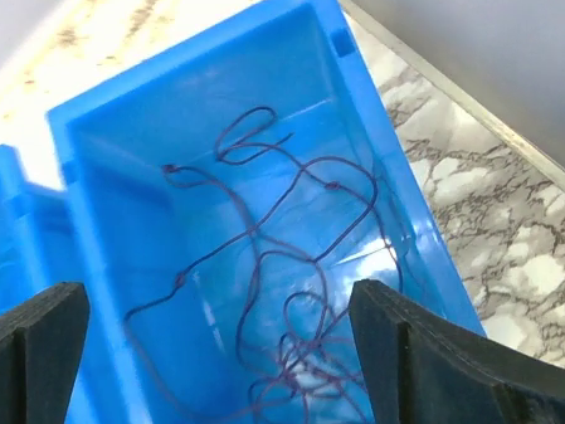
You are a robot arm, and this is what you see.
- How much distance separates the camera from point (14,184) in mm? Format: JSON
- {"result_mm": 240}
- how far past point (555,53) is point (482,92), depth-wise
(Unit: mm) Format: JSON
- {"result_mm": 68}
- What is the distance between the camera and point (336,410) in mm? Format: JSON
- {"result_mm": 296}
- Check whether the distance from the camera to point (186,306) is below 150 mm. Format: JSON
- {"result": false}
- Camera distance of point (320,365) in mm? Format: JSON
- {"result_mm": 301}
